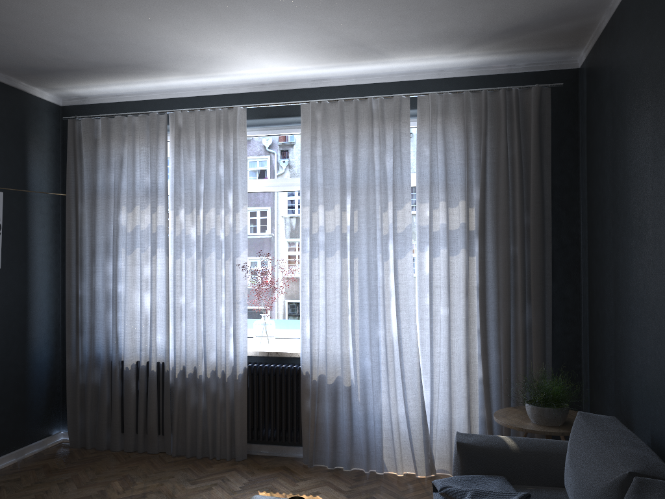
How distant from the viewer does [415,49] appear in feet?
13.0

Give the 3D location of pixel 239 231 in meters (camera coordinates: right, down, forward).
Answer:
(-0.73, -0.21, 4.52)

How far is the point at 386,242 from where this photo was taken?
4.23 m

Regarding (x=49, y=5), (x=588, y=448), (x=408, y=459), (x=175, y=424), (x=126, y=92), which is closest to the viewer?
(x=588, y=448)

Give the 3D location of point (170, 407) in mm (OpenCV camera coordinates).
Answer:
(-1310, 1204, 4656)

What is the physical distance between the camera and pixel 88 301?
4.80 metres

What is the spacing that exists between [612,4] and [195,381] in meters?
3.85

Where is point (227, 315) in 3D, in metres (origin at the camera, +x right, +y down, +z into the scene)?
(-0.82, 0.44, 4.50)

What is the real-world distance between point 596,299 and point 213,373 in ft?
9.37

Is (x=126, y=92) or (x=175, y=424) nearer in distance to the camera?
(x=175, y=424)

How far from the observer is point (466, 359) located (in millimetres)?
4155

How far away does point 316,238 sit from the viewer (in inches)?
172

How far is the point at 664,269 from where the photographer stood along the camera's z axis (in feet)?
8.23

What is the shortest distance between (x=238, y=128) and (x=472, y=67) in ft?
6.06

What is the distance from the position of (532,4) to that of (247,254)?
2.62 metres

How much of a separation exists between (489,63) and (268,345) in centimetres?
274

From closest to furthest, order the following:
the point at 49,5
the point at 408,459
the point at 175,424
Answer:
the point at 49,5, the point at 408,459, the point at 175,424

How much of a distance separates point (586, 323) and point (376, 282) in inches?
59.0

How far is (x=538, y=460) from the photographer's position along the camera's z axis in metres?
2.91

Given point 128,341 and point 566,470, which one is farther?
point 128,341

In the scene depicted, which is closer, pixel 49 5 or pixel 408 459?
pixel 49 5

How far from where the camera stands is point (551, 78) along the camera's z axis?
4223 millimetres

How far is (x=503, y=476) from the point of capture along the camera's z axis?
2.90 meters
